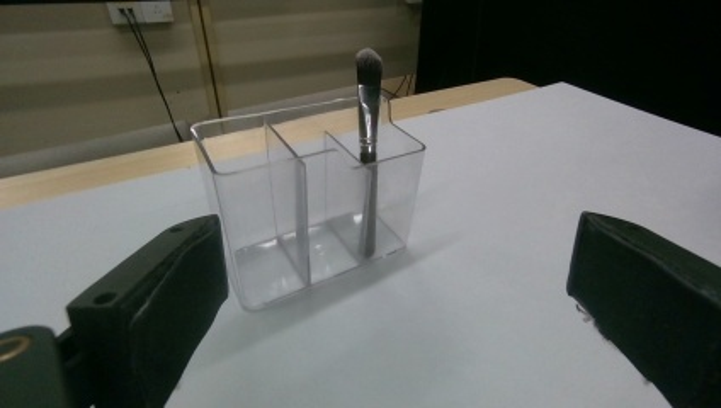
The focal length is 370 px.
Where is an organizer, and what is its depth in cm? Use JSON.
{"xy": [291, 184], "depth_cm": 18.9}
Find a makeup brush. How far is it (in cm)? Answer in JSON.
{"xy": [369, 63], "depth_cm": 24.5}
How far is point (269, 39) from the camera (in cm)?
140.5
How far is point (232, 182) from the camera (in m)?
0.17
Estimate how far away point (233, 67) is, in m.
1.39
